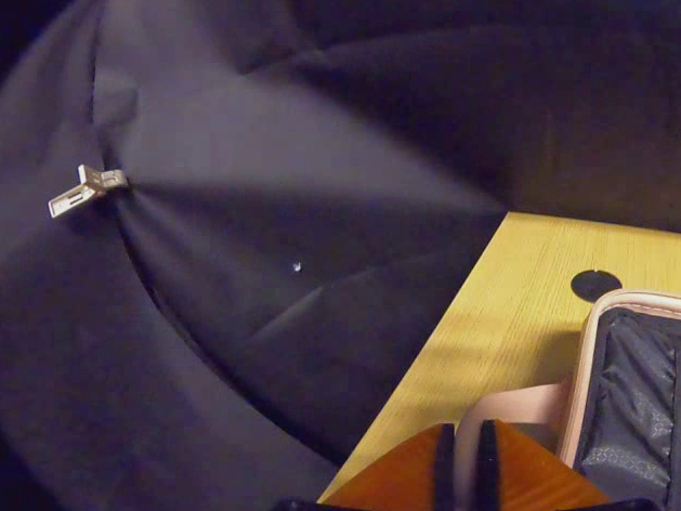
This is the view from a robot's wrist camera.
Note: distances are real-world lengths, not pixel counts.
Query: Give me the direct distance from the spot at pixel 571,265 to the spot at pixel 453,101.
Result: Around 230 mm, point to point.
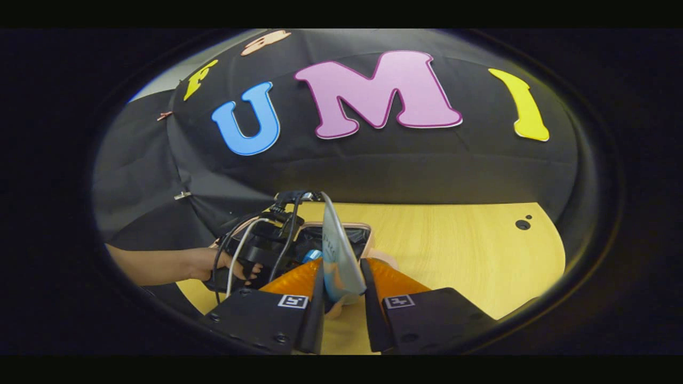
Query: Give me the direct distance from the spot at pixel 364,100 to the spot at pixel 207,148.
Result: Around 710 mm, point to point.
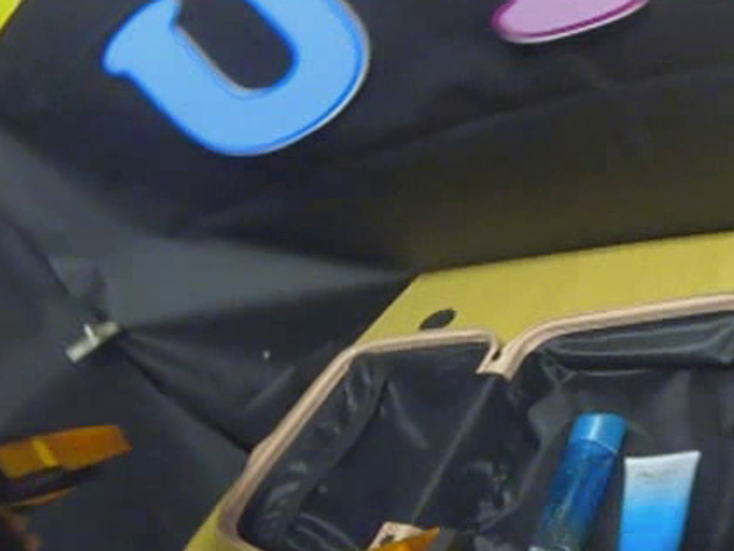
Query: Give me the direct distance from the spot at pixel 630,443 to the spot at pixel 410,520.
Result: Around 162 mm, point to point.
